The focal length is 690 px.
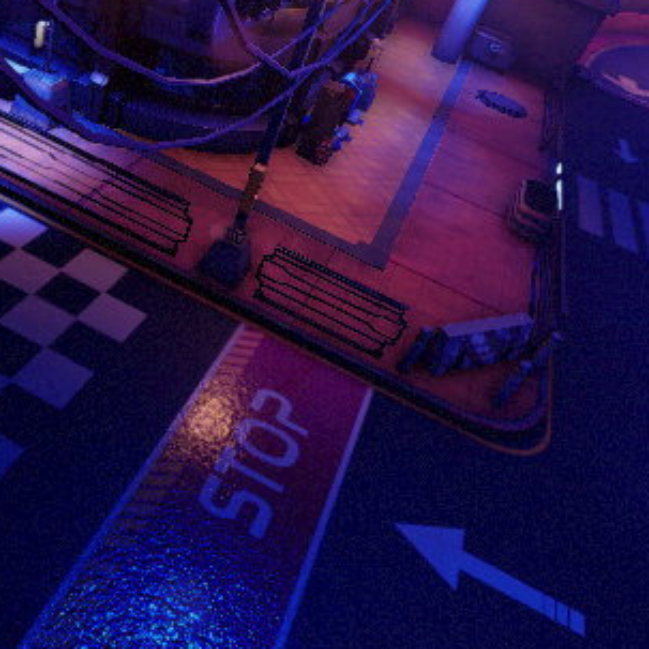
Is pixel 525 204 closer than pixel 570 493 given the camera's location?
No

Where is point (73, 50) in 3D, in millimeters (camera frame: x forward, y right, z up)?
(16093, -6254, 6822)

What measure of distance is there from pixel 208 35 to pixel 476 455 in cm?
874

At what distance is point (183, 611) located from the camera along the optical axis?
8219mm

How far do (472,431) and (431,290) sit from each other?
390 cm

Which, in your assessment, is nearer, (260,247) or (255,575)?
(255,575)

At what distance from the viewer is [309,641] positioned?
864cm

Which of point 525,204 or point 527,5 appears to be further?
point 527,5

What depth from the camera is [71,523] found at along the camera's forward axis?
842cm

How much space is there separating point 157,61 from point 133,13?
5.16 ft

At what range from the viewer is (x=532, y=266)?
1845 centimetres

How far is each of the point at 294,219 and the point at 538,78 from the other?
22296mm

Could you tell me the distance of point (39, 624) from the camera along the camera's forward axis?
7387mm

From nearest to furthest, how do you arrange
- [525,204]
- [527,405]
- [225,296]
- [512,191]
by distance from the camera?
1. [225,296]
2. [527,405]
3. [525,204]
4. [512,191]

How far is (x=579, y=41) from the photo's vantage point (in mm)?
32353

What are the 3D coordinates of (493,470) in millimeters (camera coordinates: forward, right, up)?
(12375, 2749, -2466)

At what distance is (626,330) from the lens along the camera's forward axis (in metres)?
18.0

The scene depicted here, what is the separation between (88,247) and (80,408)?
4.06 m

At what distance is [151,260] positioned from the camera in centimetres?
1278

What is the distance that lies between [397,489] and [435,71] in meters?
22.4

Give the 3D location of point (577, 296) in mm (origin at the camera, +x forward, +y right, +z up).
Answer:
(18506, 6119, 722)

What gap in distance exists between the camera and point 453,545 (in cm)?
1076

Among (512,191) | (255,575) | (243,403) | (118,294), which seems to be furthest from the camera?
(512,191)
